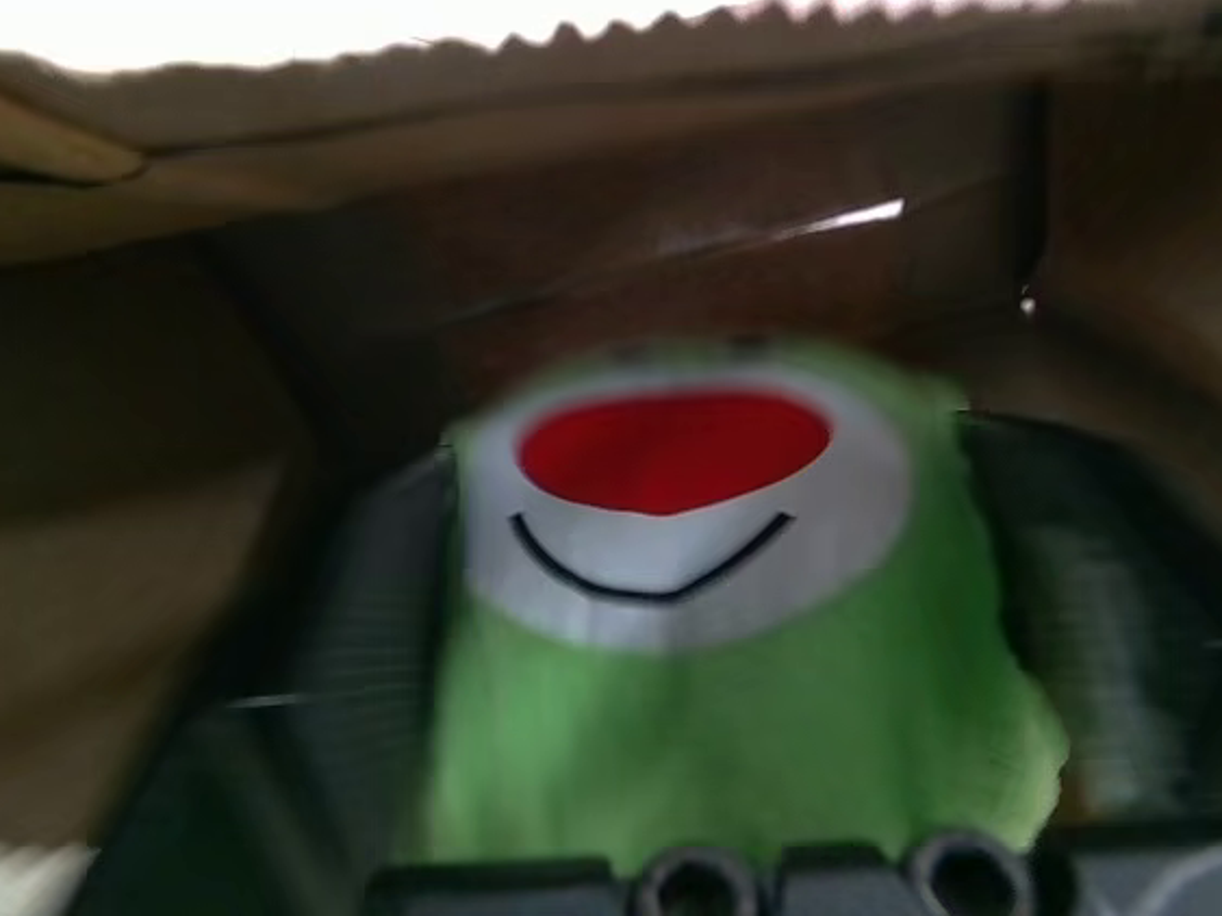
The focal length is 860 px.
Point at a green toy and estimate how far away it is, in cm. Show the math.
Pixel: (726, 634)
Edges: (450, 621), (994, 586)
Span in pixels = sqrt((994 - 450)^2 + (621 - 586)^2) = 545 px
Real span ≈ 5.7 cm
Distance = focal length * real span / span in pixels = 860 * 5.7 / 545 = 9.0 cm
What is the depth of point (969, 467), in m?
0.097
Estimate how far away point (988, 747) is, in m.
0.079
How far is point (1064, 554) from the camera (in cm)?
7.9
